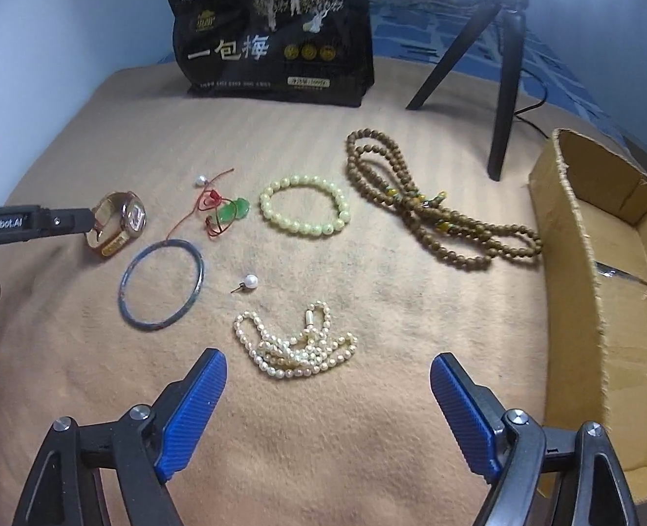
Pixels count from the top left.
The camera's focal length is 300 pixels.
Input: Checking: how far is point column 469, row 506 from my camera right now?
A) 10.6 centimeters B) 63.8 centimeters C) 19.3 centimeters D) 35.1 centimeters
Output: A)
Input: Point column 190, row 293 is how far from point column 317, row 469?
A) 19.9 centimeters B) 45.6 centimeters C) 13.1 centimeters D) 30.1 centimeters
Output: C)
Input: Which sits closer to the camera, point column 468, row 263 or point column 317, row 469, in this frame?
A) point column 317, row 469 B) point column 468, row 263
Output: A)
Input: Depth-wise, which is further back, point column 469, row 339 or point column 190, row 293?
A) point column 190, row 293 B) point column 469, row 339
Output: A)
Input: how far away is point column 106, row 352 from the camera in this shot
A) 23.1 centimeters B) 16.0 centimeters
Output: B)
Input: Point column 151, row 97 is how far from the camera?
A) 34.6 centimeters B) 17.5 centimeters
Output: A)
Input: What's the spatial distance between point column 106, row 352 and point column 469, row 339?
A) 23.4 centimeters B) 42.5 centimeters
Output: A)
